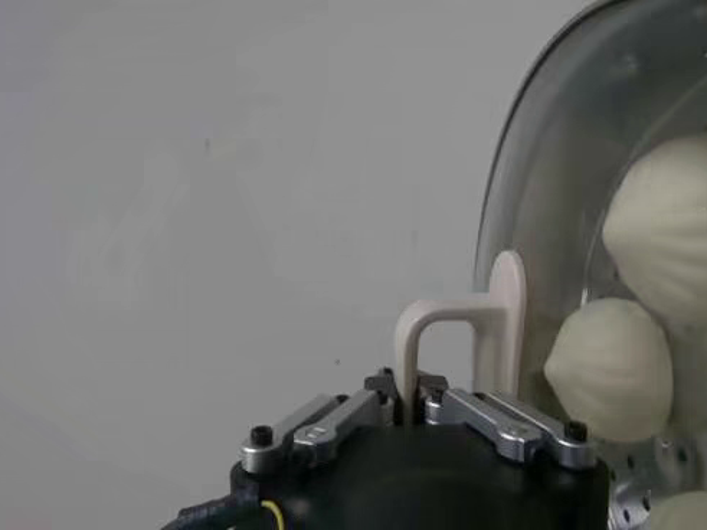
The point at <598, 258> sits 28 cm from the camera.
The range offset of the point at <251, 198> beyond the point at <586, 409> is 26 cm.
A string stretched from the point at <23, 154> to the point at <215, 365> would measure 29 cm.
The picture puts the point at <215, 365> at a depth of 51 cm.
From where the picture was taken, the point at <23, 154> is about 49 cm away.
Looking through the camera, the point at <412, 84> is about 49 cm away.
